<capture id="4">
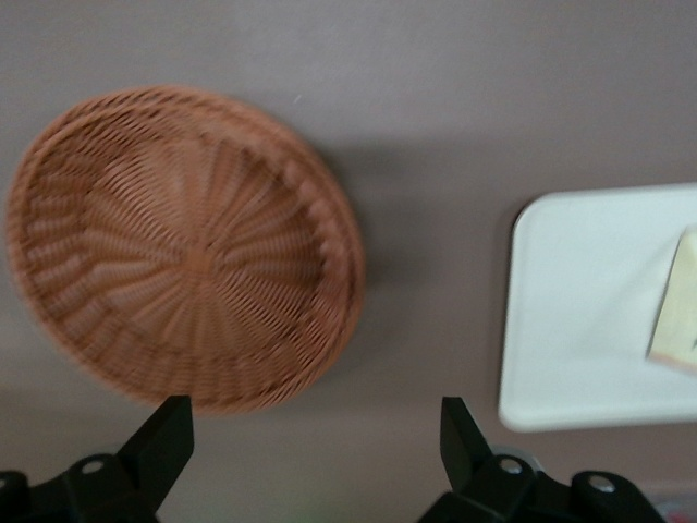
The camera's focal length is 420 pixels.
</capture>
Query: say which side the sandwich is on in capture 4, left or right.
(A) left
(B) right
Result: B
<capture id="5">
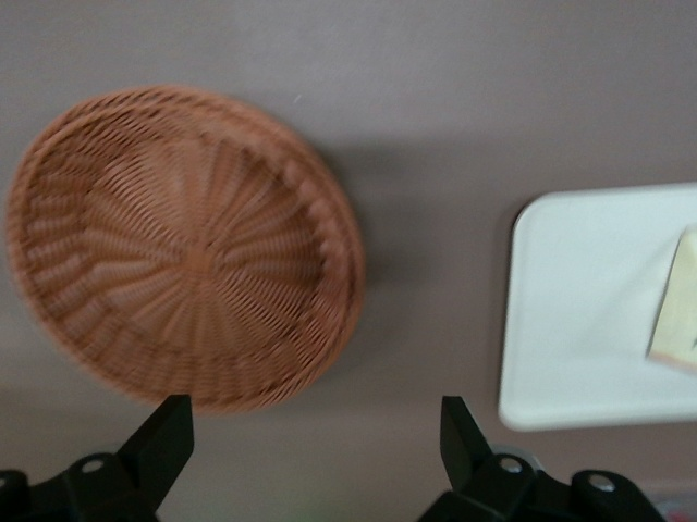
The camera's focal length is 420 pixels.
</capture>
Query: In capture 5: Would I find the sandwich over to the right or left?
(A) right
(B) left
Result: A
